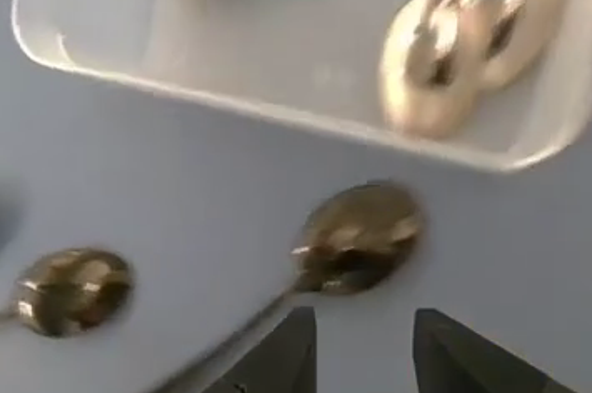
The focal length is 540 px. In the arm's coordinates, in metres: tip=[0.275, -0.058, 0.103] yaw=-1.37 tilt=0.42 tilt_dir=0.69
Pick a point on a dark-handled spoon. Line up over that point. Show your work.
Dark-handled spoon: pixel (354, 240)
Going straight down, the gripper lands at: (401, 287)
Offset right in the picture ≈ -0.019 m
Offset up in the picture ≈ 0.019 m
Picture right, in the arm's axes = (cos(yaw), sin(yaw)) = (cos(-1.37), sin(-1.37)) = (0.199, -0.980)
Picture up, in the arm's axes = (-sin(yaw), cos(yaw)) = (0.980, 0.199)
Move = offset right × picture right + offset up × picture up = -0.019 × (0.199, -0.980) + 0.019 × (0.980, 0.199) = (0.015, 0.022) m
Target = tip + move = (0.275, -0.058) + (0.015, 0.022) = (0.290, -0.036) m
Length of the move = √(0.015² + 0.022²) = 0.027 m
Lined up before moving (within 0.02 m)? 0.027 ≥ 0.02, so no
